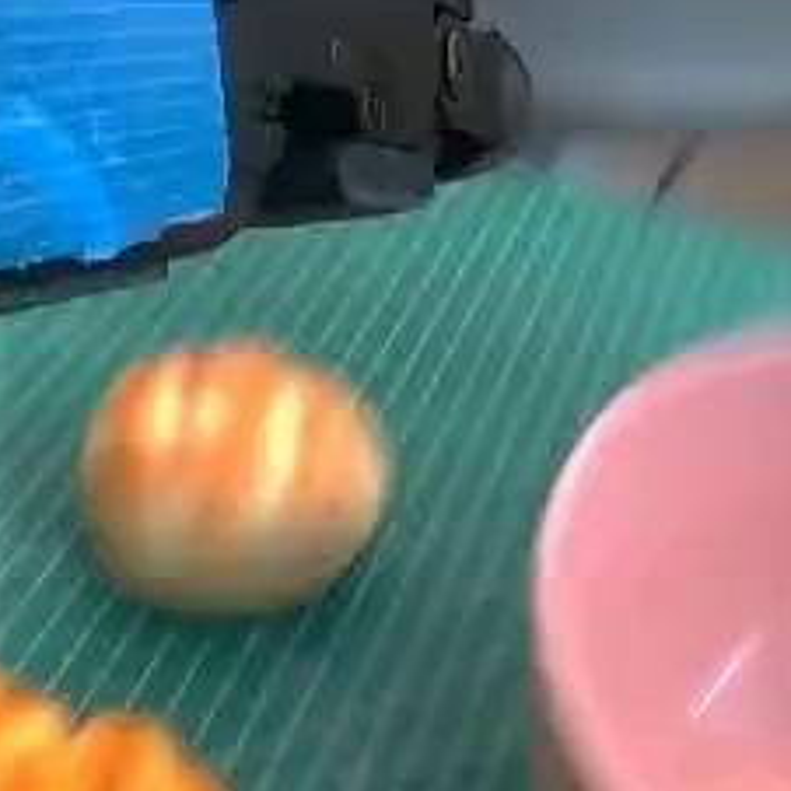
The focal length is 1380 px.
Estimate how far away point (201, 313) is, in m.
0.428
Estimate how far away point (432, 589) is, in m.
0.356
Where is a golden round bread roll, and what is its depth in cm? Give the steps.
Location: (232, 456)
Endpoints: (81, 487), (391, 467)
Apparent size = sqrt((391 - 81)**2 + (487 - 467)**2) = 311 px
Physical size ~ 7.8 cm
Depth = focal length * physical size / apparent size = 1380 * 7.8 / 311 = 34.6 cm
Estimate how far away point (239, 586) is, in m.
0.339
